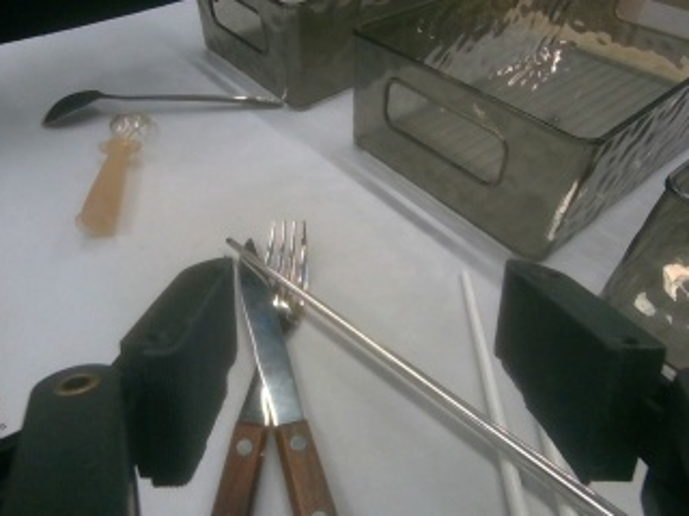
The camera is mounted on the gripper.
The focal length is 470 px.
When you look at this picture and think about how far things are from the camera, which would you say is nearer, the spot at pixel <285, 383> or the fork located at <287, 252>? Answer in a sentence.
Between the spot at pixel <285, 383> and the fork located at <287, 252>, the lens is nearest to the spot at pixel <285, 383>.
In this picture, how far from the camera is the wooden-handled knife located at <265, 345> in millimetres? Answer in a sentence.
Looking through the camera, the wooden-handled knife located at <265, 345> is about 205 mm away.
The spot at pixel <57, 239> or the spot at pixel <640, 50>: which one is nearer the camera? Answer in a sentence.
For the spot at pixel <57, 239> versus the spot at pixel <640, 50>, closer to the camera is the spot at pixel <57, 239>.
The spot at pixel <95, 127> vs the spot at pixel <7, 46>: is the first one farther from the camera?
No
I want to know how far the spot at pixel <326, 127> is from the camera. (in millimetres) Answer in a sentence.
The spot at pixel <326, 127> lies at roughly 337 mm from the camera.
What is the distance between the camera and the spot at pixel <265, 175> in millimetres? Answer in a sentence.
The picture puts the spot at pixel <265, 175> at a depth of 300 mm.
